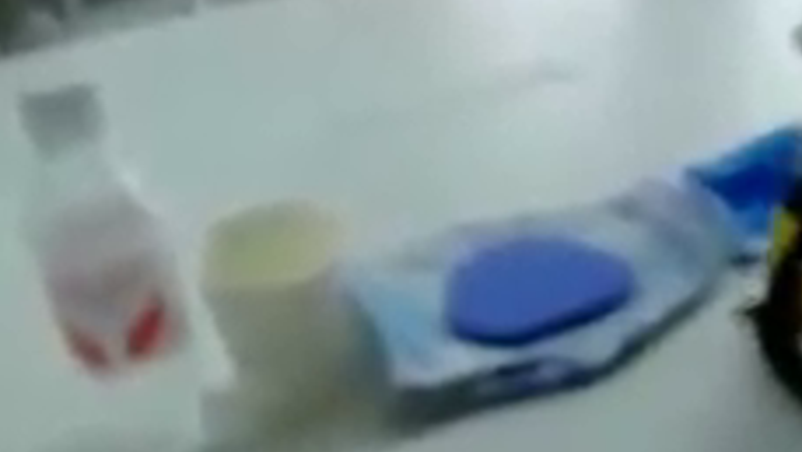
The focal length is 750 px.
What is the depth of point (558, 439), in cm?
32.4
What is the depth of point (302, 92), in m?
0.721
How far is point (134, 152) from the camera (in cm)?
61.5
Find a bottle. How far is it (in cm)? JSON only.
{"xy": [99, 240], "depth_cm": 25.5}
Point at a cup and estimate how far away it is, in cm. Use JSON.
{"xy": [278, 303], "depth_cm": 29.9}
